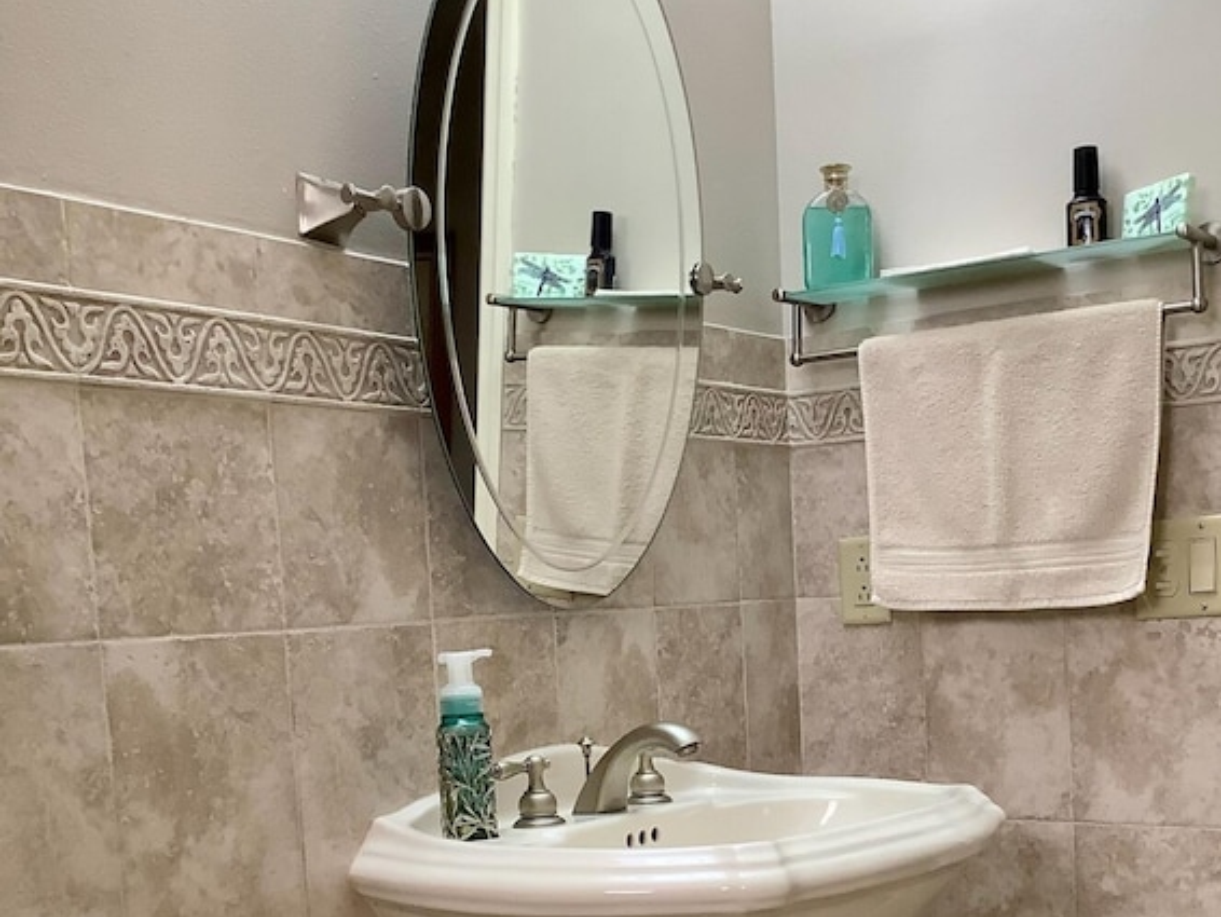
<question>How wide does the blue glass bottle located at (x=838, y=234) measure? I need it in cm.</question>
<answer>7.2 cm</answer>
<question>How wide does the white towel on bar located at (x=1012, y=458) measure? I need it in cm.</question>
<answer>36.1 cm</answer>
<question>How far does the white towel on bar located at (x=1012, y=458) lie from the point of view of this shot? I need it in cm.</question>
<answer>244.1 cm</answer>
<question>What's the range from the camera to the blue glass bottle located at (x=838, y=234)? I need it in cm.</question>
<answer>253.6 cm</answer>
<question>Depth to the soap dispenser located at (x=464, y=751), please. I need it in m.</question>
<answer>2.087 m</answer>
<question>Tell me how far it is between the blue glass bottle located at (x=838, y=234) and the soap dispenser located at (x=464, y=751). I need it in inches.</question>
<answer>30.7 in</answer>
